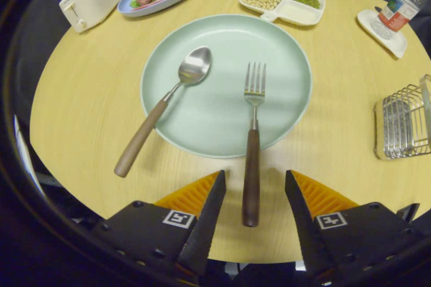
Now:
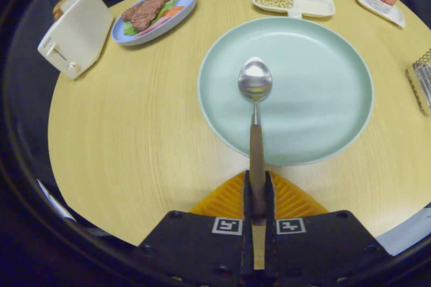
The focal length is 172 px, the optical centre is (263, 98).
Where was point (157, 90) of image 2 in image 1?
[127, 58]
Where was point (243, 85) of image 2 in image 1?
[180, 69]
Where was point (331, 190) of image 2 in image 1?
hidden
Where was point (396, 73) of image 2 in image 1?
[360, 104]
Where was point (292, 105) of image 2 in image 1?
[215, 98]
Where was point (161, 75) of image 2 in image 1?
[136, 47]
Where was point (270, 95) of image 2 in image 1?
[202, 84]
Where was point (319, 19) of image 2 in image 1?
[297, 27]
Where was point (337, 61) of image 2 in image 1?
[287, 69]
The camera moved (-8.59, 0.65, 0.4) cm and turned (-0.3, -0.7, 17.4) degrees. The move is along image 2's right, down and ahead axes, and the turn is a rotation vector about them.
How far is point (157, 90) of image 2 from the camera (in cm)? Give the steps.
Match in image 1: (127, 58)
Lens distortion: too large to triangulate
Estimated depth ~ 20.8 cm
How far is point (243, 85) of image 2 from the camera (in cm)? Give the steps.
Match in image 1: (180, 69)
Lens distortion: too large to triangulate
Estimated depth ~ 19.7 cm
